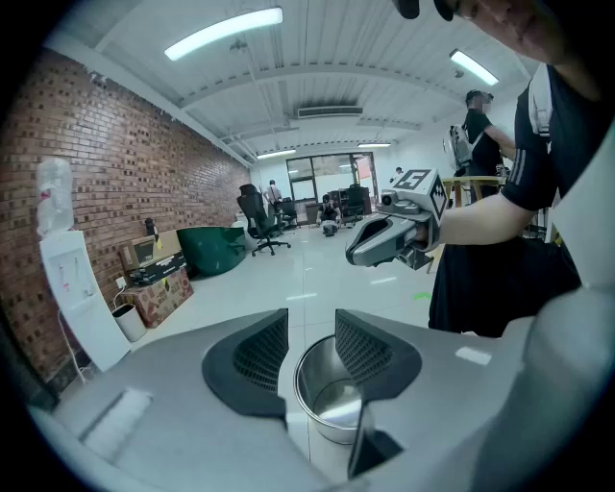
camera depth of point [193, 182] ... 1.96 m
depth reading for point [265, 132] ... 3.04 m
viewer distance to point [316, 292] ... 1.11 m
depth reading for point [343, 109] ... 2.41 m
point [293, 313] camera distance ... 0.89 m
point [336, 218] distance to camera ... 3.32 m
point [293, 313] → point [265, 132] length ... 3.98 m
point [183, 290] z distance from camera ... 1.13 m
